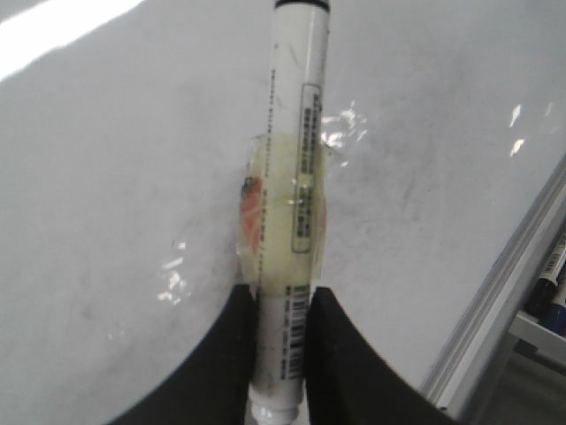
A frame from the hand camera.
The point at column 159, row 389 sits 2.7 inches from the camera.
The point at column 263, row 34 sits 7.2 inches from the camera.
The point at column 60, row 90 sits 5.6 inches from the camera.
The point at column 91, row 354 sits 5.2 inches from the camera.
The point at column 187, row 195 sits 6.1 inches from the camera.
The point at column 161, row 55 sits 6.3 inches from the camera.
